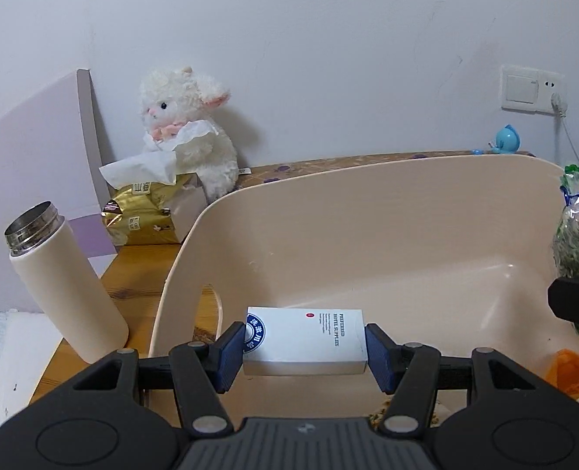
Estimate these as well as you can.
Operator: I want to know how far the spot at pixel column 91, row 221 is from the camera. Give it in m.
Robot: roughly 0.577 m
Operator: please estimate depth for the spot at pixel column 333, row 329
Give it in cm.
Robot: roughly 14.6 cm
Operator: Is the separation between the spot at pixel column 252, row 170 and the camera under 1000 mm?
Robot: yep
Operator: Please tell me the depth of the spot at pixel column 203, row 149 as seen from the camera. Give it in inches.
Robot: roughly 18.5 in
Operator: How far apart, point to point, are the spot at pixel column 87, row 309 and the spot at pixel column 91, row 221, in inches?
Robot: roughly 16.3 in
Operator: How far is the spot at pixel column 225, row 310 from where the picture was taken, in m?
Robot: roughly 0.222 m
